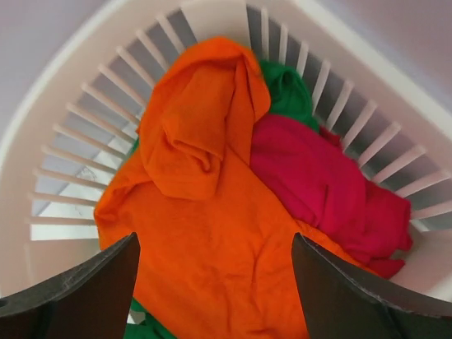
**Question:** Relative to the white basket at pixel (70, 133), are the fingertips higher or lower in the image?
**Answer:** lower

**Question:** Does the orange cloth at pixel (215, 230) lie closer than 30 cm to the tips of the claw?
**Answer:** yes

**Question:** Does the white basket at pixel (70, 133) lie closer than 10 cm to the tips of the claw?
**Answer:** no

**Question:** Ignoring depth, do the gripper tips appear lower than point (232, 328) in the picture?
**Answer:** no

